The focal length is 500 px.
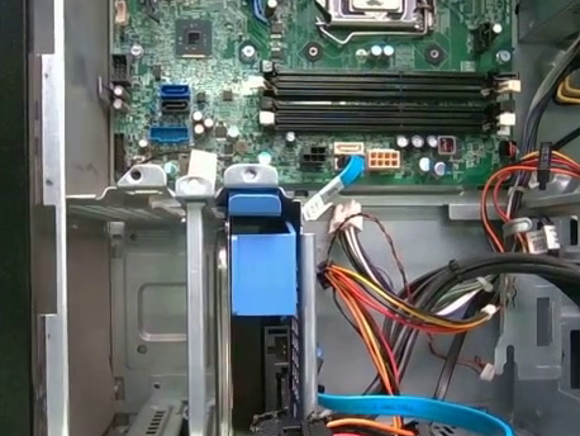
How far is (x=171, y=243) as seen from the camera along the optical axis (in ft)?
1.019

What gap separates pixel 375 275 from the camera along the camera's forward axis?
0.289 meters

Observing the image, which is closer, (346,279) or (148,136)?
(346,279)

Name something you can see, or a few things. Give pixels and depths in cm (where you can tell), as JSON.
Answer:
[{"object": "light-blue flat cable", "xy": [428, 413]}, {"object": "disk", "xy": [264, 273], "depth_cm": 16.3}]

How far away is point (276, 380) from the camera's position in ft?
0.543

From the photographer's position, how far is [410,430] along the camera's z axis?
0.542ft

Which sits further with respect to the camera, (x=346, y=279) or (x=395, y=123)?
(x=395, y=123)

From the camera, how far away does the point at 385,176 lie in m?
0.315

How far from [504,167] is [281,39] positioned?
15.2cm

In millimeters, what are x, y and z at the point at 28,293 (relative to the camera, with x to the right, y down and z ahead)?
(-75, 21, 138)

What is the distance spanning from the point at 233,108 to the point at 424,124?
0.382ft

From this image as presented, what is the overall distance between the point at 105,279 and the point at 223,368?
0.510 ft

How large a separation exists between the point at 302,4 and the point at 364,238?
0.488ft

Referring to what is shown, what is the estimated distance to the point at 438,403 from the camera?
195 millimetres

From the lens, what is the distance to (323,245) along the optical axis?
0.310 meters

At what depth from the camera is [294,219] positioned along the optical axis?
0.561ft

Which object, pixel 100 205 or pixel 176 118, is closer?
pixel 100 205

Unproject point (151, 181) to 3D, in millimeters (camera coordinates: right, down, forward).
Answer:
(-44, -11, 158)
